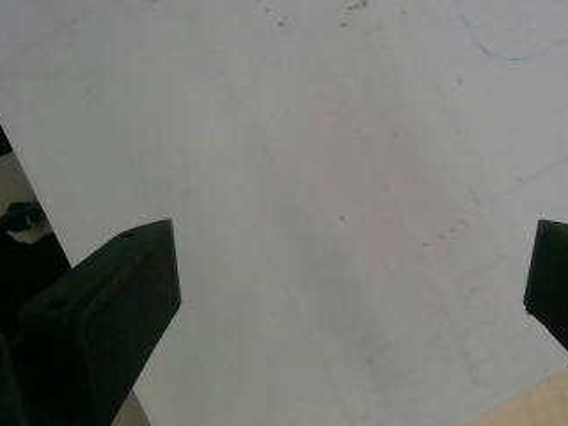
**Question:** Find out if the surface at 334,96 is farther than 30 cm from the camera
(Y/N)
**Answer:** N.

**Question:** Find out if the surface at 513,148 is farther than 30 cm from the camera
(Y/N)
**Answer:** N.

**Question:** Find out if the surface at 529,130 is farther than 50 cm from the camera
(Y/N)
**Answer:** N.

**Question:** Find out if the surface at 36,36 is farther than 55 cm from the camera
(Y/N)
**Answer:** N.

